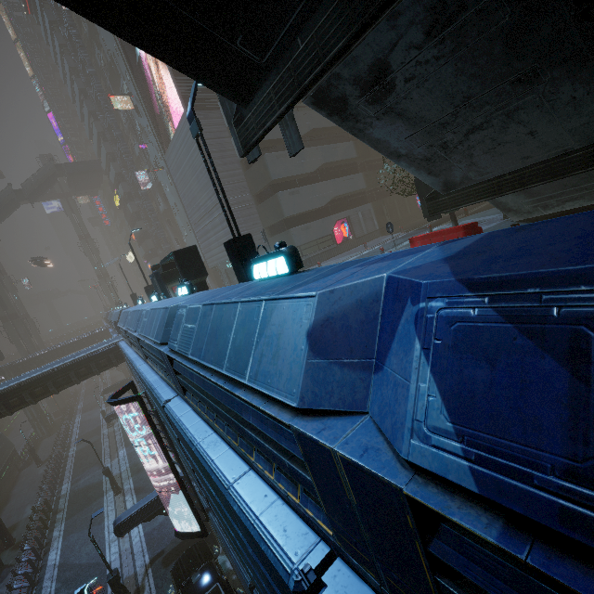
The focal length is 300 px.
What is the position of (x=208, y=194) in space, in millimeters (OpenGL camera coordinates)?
(-7890, 9129, -26438)

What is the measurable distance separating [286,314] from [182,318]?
12.9 ft

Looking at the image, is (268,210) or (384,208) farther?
(384,208)

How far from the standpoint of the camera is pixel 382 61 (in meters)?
5.62

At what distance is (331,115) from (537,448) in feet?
25.5

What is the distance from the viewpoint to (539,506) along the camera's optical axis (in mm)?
1041

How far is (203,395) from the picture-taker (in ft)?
16.0

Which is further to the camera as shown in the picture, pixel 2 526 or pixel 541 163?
pixel 2 526

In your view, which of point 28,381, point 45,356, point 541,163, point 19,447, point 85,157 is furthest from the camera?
point 85,157

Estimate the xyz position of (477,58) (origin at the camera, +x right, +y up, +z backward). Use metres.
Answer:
(3.24, 4.29, -5.33)

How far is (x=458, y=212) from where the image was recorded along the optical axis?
2725 centimetres

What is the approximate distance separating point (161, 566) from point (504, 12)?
25695mm

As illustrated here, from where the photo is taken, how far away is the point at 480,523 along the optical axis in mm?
1176

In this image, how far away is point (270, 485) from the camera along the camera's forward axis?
11.5 ft

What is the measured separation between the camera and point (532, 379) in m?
1.15

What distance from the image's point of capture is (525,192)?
10.9 meters

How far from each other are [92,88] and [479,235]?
56.5 m

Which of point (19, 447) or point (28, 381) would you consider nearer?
point (28, 381)

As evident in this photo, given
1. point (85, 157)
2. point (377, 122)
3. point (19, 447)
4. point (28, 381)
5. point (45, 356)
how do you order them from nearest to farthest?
point (377, 122) < point (28, 381) < point (45, 356) < point (19, 447) < point (85, 157)

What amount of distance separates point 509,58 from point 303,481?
24.3ft

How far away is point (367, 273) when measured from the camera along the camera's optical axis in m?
2.49

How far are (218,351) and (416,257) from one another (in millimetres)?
2713

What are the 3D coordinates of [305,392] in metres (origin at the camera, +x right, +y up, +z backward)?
(0.07, -0.73, -2.28)
